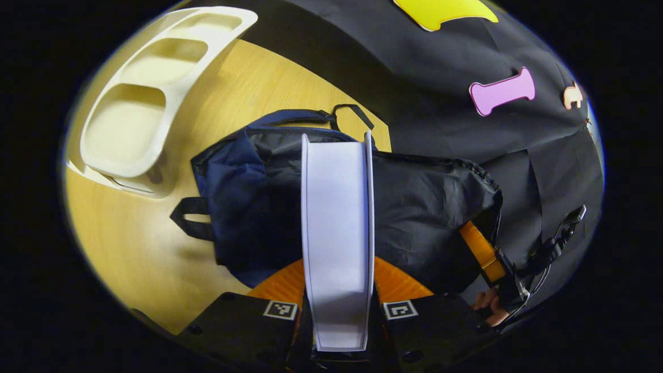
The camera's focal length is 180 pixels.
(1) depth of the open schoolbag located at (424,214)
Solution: Looks like 0.217 meters.
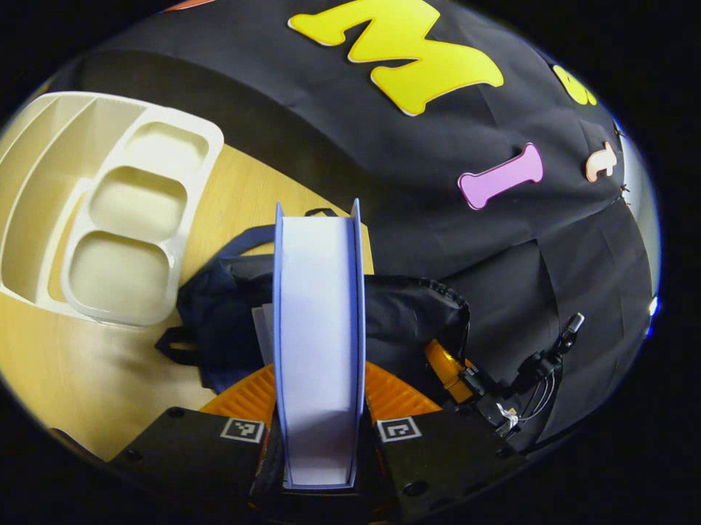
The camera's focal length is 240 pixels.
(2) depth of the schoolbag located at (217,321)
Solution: Looks like 0.258 meters.
